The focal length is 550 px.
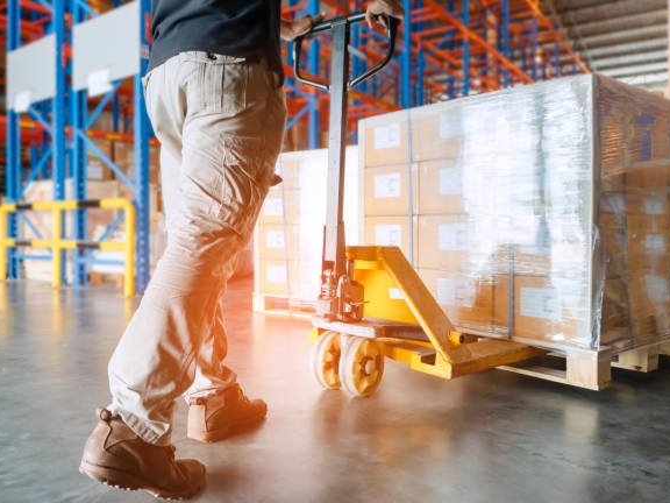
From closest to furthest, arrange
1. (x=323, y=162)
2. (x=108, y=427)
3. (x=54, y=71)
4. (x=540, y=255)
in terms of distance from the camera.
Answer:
(x=108, y=427), (x=540, y=255), (x=323, y=162), (x=54, y=71)

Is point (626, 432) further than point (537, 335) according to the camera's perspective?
No

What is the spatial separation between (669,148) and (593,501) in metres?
2.07

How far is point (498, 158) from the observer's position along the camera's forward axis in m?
2.52

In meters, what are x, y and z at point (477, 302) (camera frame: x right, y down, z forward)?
(0.69, 0.24, 2.65)

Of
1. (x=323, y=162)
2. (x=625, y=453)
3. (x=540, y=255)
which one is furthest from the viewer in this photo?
(x=323, y=162)

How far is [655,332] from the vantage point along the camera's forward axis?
8.78 feet

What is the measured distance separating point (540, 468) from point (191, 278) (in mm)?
1130

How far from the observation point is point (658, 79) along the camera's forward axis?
61.6 feet

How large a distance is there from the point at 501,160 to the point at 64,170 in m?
6.25

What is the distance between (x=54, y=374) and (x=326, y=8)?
976cm

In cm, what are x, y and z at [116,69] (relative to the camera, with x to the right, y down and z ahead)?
(-246, -205, 615)

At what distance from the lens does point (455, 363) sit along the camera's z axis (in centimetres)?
204

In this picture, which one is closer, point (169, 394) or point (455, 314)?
point (169, 394)

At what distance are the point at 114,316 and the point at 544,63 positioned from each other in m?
15.2

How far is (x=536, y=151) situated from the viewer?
2.40m

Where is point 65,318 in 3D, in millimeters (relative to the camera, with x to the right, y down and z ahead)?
(-2072, 515, 4198)

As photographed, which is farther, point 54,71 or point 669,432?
point 54,71

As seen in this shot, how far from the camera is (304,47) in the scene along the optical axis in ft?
32.0

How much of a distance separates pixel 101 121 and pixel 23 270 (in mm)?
6395

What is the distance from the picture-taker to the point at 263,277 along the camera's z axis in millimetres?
4326

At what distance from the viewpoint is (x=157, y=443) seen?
1318 mm

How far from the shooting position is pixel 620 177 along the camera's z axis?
2412 mm
